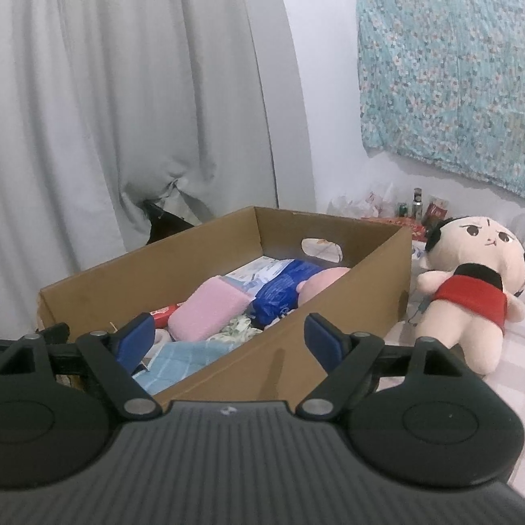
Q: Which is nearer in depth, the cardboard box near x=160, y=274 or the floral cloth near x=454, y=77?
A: the cardboard box
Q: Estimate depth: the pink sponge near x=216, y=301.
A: 39.9 cm
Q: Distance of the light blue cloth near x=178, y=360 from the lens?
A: 33.8 cm
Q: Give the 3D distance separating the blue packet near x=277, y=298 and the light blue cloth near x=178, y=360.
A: 14.7 cm
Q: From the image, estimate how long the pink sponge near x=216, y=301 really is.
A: 10.1 cm
